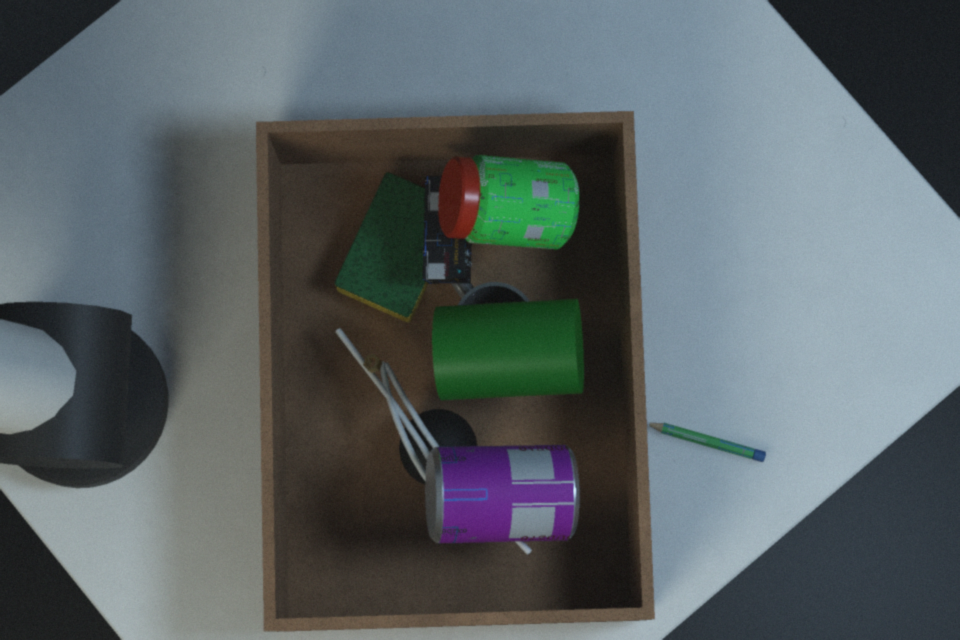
For the log: distance between the sponge at (388, 251) and the spot at (97, 510) in meters? Just the number.
0.32
Can you estimate how far the pencil at (709, 441) is from the mug at (508, 349) in meters? Just the number.
0.23
The spot at (517, 362) is how far from the camera in meters? Just the number.
1.66
